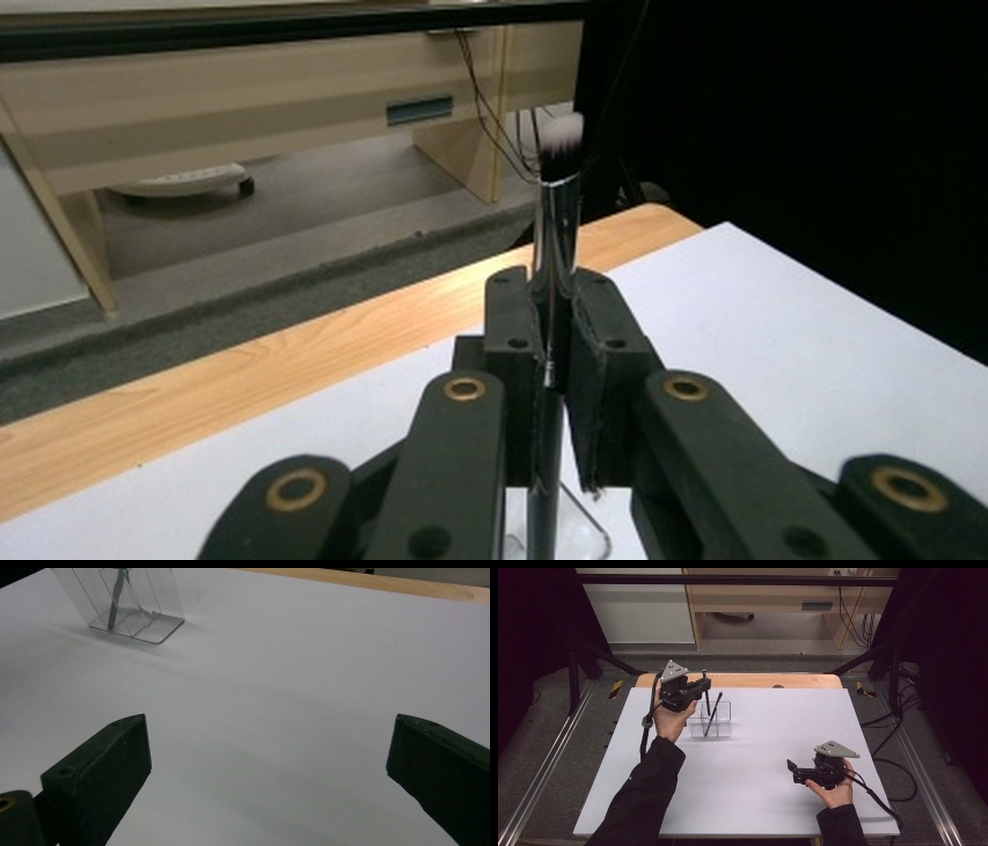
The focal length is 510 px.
Input: I'd like to know how much farther the spot at pixel (402,176) is than the spot at pixel (631,421) from where the camera is.
Output: 185.5 centimeters
Input: I'd like to know how much farther the spot at pixel (774,232) is than the slender black-handled makeup brush located at (557,219) from where the camera is.
Output: 114.2 centimeters
Input: I'd like to know how much farther the spot at pixel (167,337) is than the spot at pixel (0,460) from where the camera is.
Output: 88.9 centimeters
Input: I'd like to know how much farther the spot at pixel (711,118) is than the spot at pixel (838,425) from where the camera is.
Output: 91.7 centimeters
